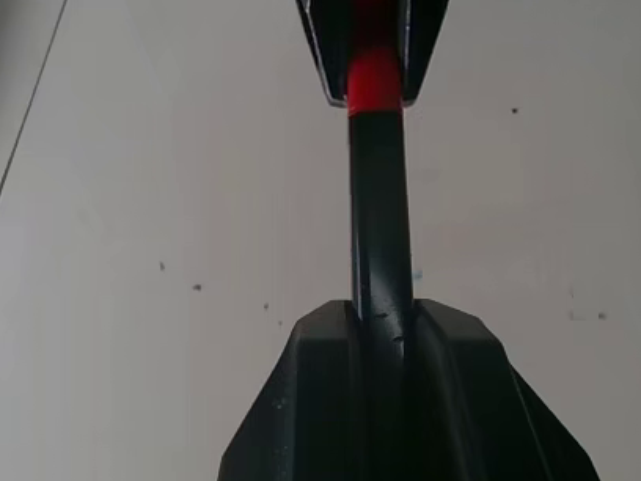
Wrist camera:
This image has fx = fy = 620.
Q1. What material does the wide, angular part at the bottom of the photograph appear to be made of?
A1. Dark plastic

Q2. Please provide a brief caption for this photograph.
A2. Gripper above a speckled pale surface

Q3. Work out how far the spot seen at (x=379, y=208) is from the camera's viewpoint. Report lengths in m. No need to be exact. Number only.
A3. 0.10

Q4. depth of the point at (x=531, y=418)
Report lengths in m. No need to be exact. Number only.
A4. 0.07

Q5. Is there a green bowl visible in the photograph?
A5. No, there is not.

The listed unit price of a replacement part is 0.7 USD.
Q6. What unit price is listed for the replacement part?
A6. The listed unit price is 0.7 USD.

